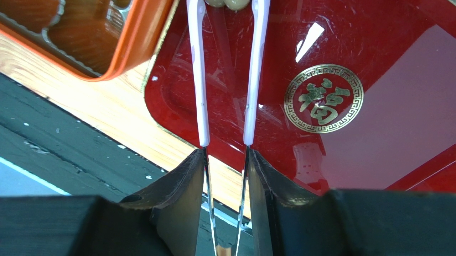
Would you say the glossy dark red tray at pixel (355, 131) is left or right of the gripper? Right, as far as I can tell.
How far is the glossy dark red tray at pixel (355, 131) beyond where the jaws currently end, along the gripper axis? It's 0.029 m.
